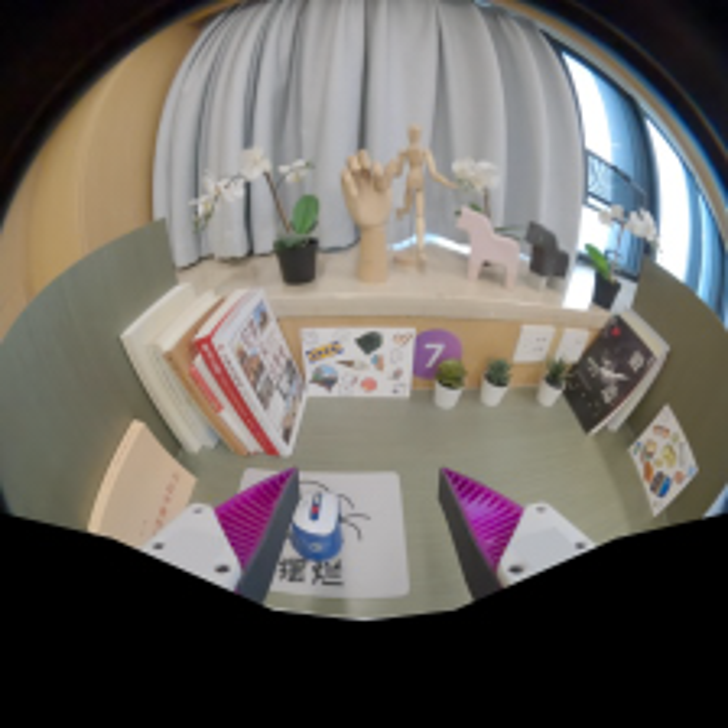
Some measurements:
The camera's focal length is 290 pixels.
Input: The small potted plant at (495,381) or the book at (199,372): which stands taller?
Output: The one that's taller is the book.
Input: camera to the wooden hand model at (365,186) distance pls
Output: The range from the camera to the wooden hand model at (365,186) is 41.8 centimetres.
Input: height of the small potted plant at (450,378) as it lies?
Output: The small potted plant at (450,378) rises 8.9 centimetres from the table.
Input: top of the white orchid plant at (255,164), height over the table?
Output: The top of the white orchid plant at (255,164) is 46.0 centimetres above the table.
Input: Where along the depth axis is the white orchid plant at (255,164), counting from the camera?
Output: From where the picture was taken, the white orchid plant at (255,164) is about 33.6 centimetres away.
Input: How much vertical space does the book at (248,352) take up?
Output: The book at (248,352) stands 23.6 centimetres high.
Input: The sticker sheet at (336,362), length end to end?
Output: The object referred to as the sticker sheet at (336,362) is roughly 20.7 centimetres long.
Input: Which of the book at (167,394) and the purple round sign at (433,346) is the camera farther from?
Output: Ranking the book at (167,394) and the purple round sign at (433,346) by depth, the farther comes out as the purple round sign.
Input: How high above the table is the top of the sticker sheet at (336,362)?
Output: The top of the sticker sheet at (336,362) is 13.6 centimetres above the table.
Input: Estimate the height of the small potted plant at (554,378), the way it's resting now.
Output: The small potted plant at (554,378) stands 9.9 centimetres high.
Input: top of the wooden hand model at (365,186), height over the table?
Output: The top of the wooden hand model at (365,186) is 43.0 centimetres above the table.
